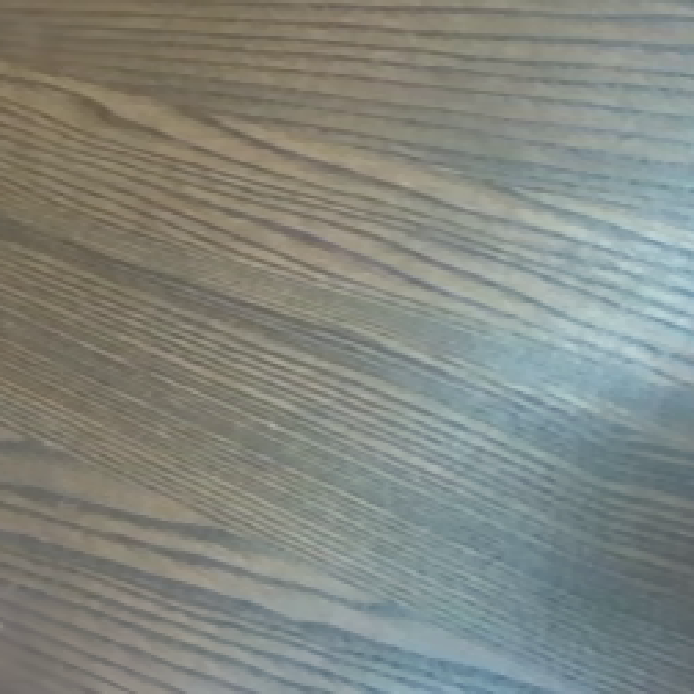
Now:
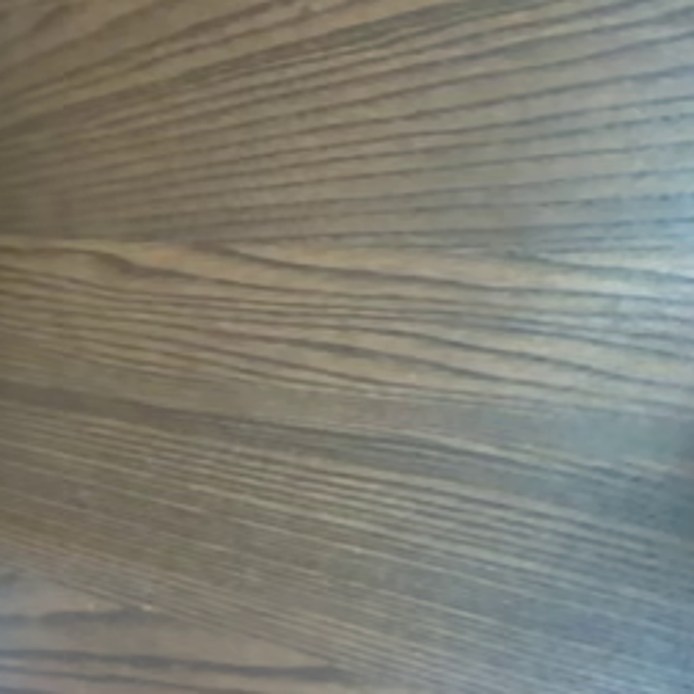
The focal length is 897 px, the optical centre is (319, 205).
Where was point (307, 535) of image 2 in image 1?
[225, 403]
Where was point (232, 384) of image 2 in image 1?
[186, 248]
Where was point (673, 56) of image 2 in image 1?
[685, 34]
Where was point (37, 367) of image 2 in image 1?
out of view
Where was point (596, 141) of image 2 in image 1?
[594, 96]
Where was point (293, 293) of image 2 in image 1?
[267, 174]
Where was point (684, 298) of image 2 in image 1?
[638, 256]
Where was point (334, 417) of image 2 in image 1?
[280, 298]
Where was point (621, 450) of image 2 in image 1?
[545, 380]
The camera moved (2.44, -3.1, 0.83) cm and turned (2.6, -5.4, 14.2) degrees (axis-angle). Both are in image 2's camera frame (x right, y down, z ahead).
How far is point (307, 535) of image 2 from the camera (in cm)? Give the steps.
Match in image 1: (225, 403)
Lens distortion: small
With the camera's turn undone = (225, 403) rotated by (-2.6, 5.4, -14.2) degrees = (365, 452)
Shift in y = 452 - 535 = -83 px
Pixels from centre = 452 - 205 = 247 px
Depth = (focal length * move down - pixels from centre * move ahead) / shift = (897 * (-3.1) - 247 * 0.83) / (-83) = (-2780.7 - 205.01) / (-83) = -2985.71 / (-83) = 36.0 cm
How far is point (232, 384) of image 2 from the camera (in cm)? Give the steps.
Match in image 1: (186, 248)
Lens distortion: small
With the camera's turn undone = (186, 248) rotated by (-2.6, 5.4, -14.2) degrees = (290, 309)
Shift in y = 309 - 384 = -75 px
Pixels from centre = 309 - 205 = 104 px
Depth = (focal length * move down - pixels from centre * move ahead) / shift = (897 * (-3.1) - 104 * 0.83) / (-75) = (-2780.7 - 86.32) / (-75) = -2867.02 / (-75) = 38.2 cm
